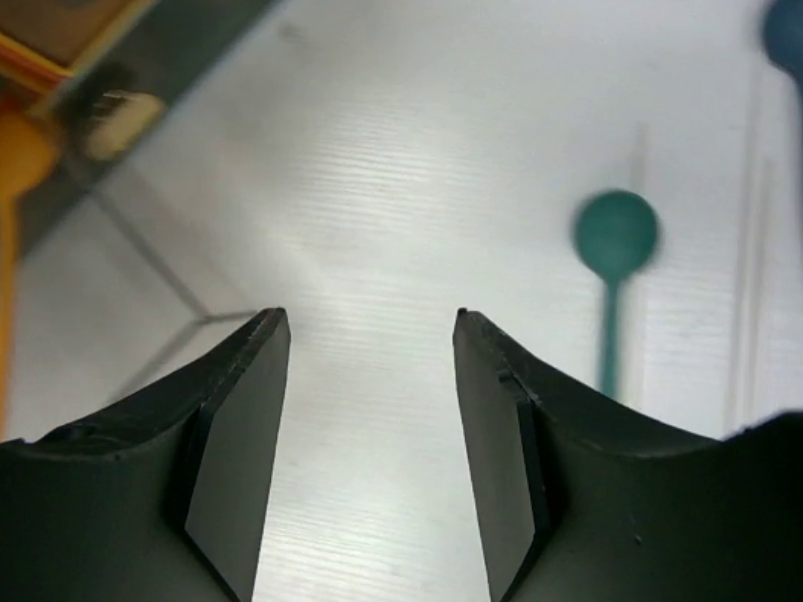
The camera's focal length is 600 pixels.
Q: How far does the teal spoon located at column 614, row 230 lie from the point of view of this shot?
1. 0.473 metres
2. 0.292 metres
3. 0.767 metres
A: 2.
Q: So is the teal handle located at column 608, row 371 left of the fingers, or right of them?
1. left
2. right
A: 2.
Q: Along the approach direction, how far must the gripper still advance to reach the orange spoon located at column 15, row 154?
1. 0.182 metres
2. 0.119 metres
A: 2.
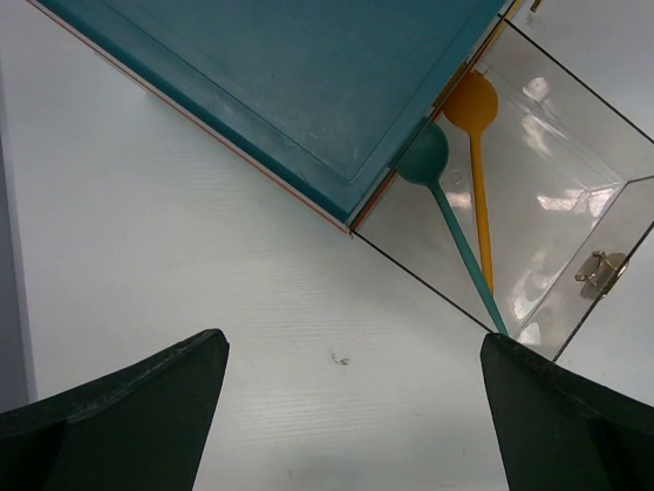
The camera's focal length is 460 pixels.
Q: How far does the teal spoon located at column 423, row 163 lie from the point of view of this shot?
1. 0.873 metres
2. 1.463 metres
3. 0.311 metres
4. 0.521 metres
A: 3.
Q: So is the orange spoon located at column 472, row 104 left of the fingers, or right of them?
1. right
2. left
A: 1.
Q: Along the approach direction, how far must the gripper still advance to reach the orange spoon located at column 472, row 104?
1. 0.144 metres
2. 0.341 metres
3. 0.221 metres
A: 3.
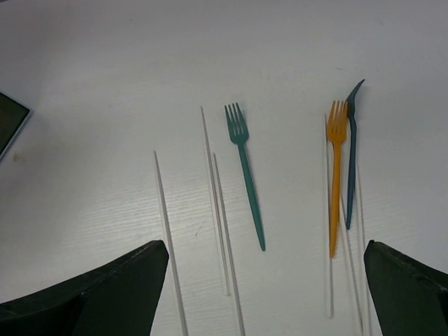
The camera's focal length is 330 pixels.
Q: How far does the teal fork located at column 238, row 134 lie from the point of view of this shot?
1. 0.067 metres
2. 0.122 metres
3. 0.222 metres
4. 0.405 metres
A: 4.
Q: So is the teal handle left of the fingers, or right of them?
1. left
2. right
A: 1.
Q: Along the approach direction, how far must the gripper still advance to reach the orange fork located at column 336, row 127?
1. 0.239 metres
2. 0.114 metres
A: 1.
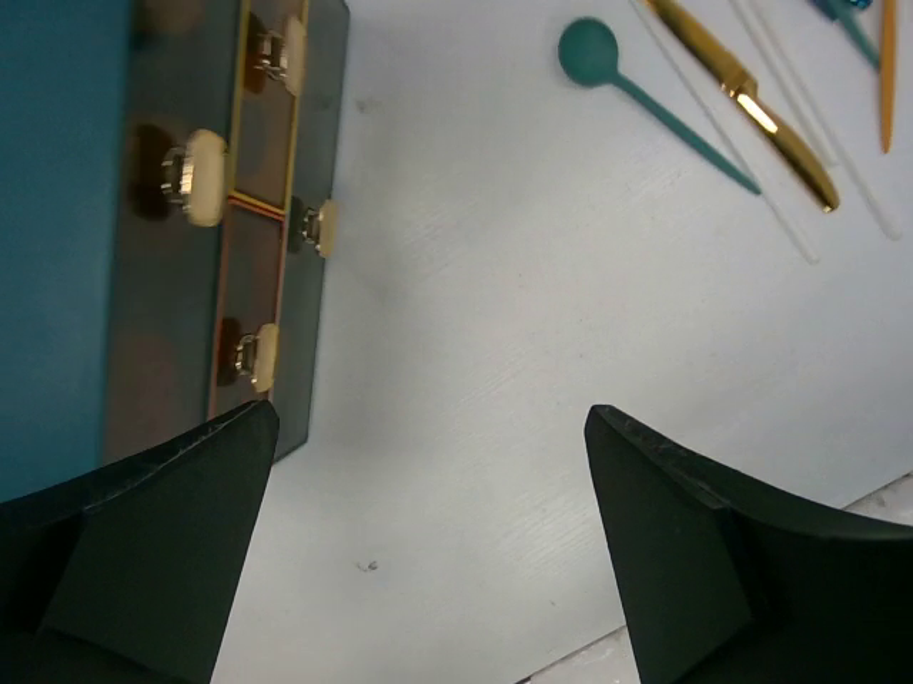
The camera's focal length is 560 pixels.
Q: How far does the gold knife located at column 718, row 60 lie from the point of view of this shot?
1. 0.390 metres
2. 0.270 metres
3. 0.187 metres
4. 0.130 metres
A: 1.
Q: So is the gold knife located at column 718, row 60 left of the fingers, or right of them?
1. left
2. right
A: 2.
